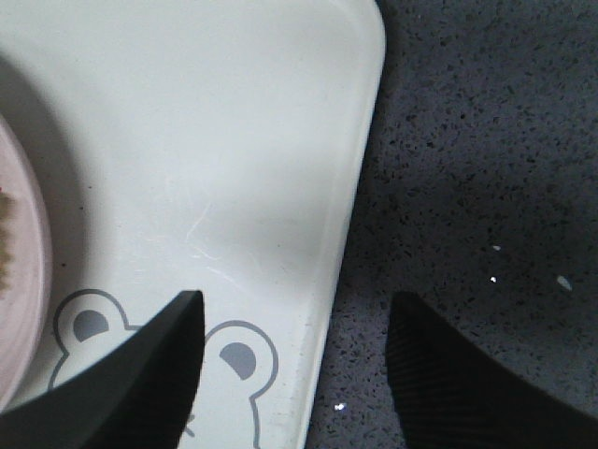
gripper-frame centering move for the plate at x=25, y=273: Left 0.120 meters and down 0.031 meters.
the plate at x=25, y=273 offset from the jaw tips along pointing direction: 0.083 meters.
